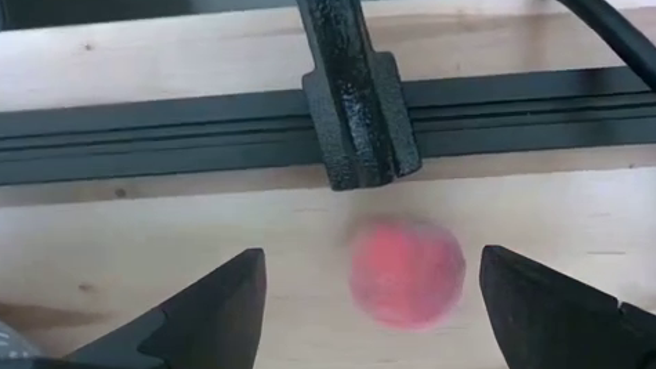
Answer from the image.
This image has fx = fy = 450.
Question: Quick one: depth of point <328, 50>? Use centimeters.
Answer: 10.3 cm

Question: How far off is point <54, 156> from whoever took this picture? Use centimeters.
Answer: 12.1 cm

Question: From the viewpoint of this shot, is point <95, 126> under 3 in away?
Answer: Nope

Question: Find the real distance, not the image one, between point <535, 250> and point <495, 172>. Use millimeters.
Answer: 27 mm

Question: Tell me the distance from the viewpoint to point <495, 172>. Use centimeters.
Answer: 13.4 cm

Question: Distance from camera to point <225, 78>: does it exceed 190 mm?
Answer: Nope

